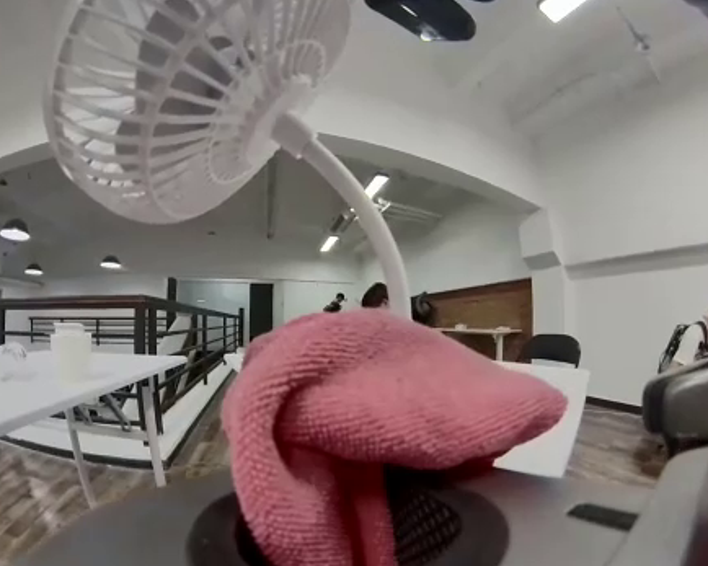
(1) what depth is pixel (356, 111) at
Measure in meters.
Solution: 1.68
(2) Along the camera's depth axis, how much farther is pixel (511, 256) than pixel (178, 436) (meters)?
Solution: 1.84
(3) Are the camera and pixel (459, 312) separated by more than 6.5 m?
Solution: No
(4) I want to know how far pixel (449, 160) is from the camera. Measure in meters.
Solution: 1.90
